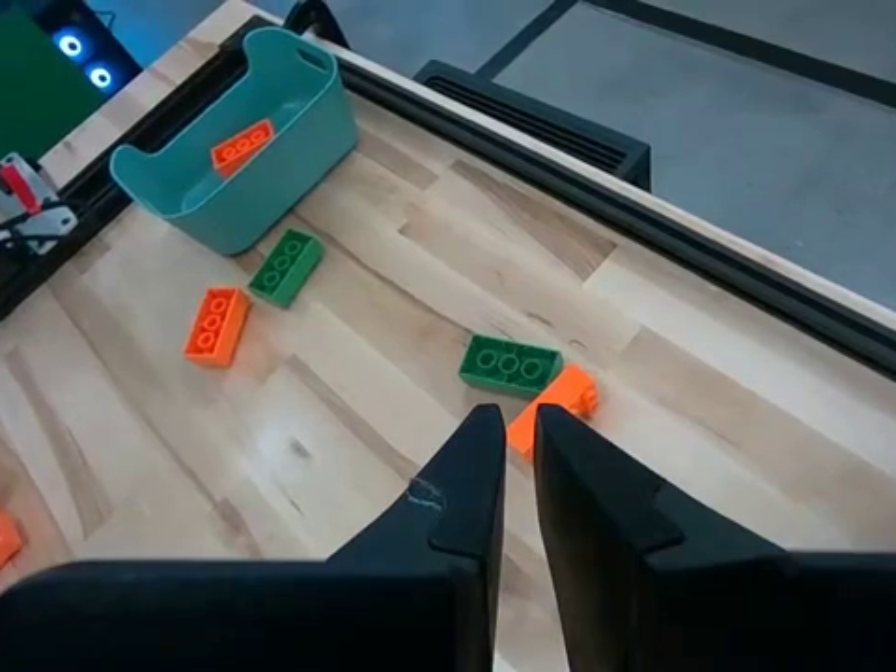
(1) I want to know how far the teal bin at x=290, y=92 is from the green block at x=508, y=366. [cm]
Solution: Around 39.7 cm.
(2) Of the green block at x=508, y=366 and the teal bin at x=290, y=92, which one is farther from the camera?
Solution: I think the teal bin.
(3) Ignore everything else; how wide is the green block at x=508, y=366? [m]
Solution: My estimate is 0.035 m.
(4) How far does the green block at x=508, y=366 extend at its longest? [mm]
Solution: close to 64 mm
